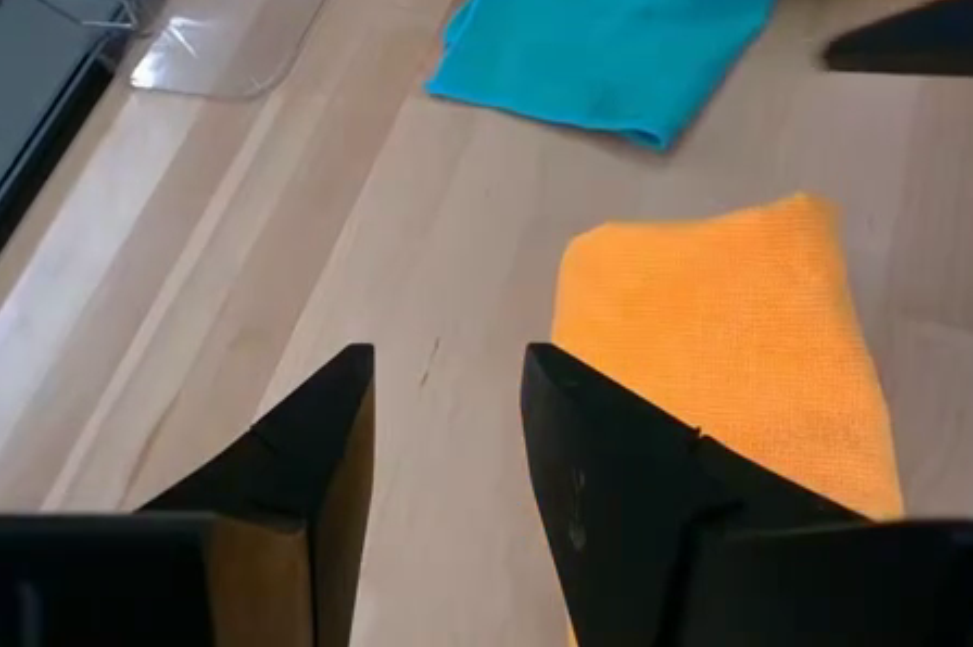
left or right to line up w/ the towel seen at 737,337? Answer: Right for the towel seen at 737,337.
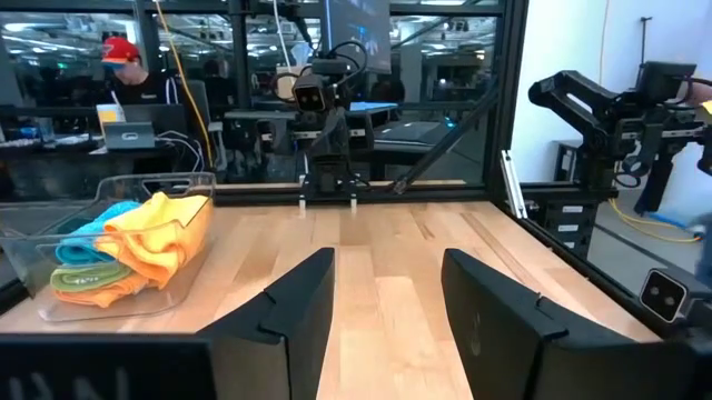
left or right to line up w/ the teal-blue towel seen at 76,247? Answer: Left for the teal-blue towel seen at 76,247.
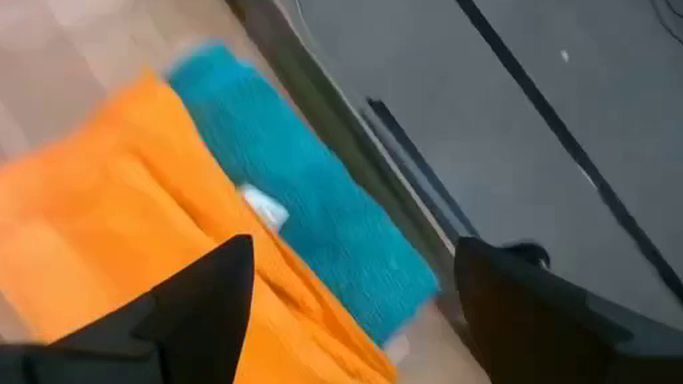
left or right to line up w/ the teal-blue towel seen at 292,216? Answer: Left for the teal-blue towel seen at 292,216.
